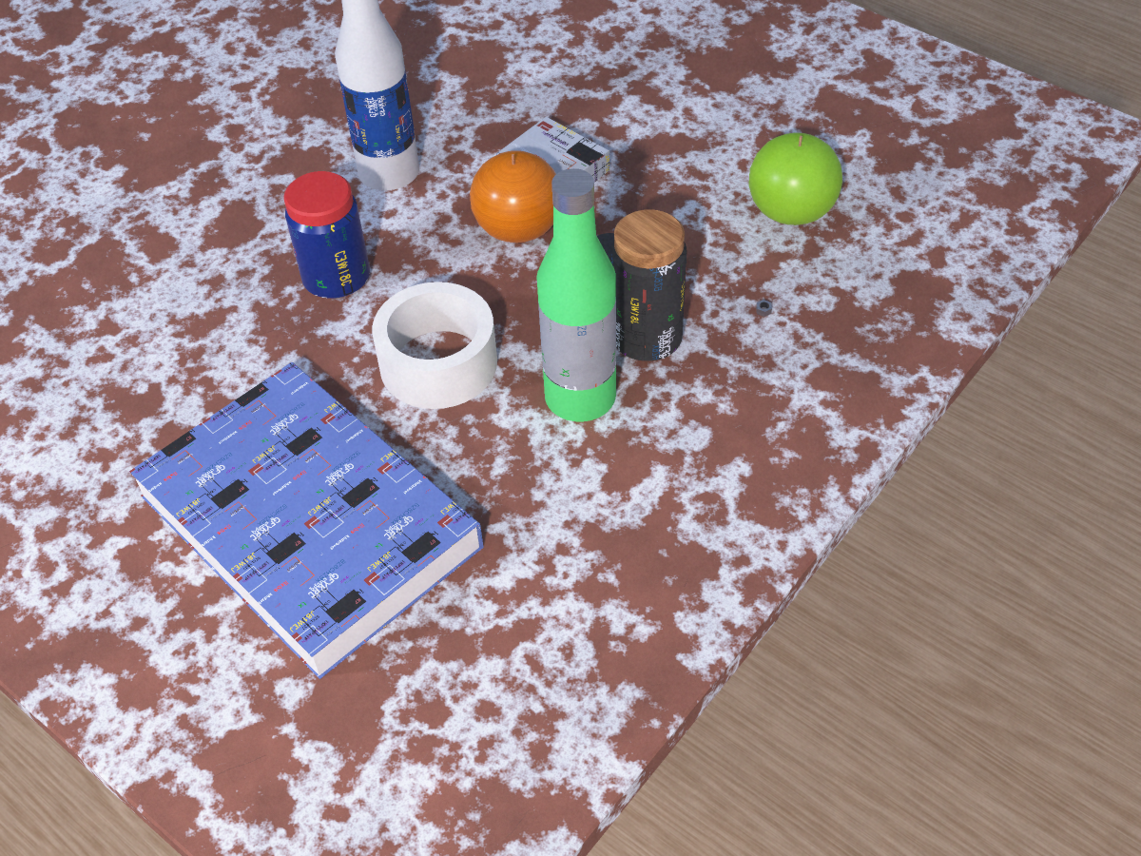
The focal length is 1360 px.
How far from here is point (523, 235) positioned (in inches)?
48.06

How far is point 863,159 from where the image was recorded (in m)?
1.315

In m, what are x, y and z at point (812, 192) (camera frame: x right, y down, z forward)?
(0.214, -0.209, 1.205)

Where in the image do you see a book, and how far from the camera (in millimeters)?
(308, 515), 1028 millimeters

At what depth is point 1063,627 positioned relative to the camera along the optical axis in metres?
1.991

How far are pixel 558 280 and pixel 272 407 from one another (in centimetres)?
26.5

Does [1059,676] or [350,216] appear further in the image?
[1059,676]

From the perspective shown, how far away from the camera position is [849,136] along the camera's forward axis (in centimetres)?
133.7

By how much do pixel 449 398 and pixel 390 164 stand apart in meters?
0.282

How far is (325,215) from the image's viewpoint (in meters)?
1.138

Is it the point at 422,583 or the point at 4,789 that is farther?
the point at 4,789

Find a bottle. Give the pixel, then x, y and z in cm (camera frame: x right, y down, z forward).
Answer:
(577, 306), at (0.5, -9.0, 101.4)

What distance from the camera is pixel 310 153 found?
134.4 cm

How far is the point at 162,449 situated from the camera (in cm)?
107.3

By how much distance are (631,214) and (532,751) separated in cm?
43.0

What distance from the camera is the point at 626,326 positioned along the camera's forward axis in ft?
3.702

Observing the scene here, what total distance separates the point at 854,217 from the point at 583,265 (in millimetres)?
377

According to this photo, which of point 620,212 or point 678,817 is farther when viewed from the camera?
point 678,817

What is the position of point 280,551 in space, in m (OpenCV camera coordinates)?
(-0.215, 0.091, 1.009)
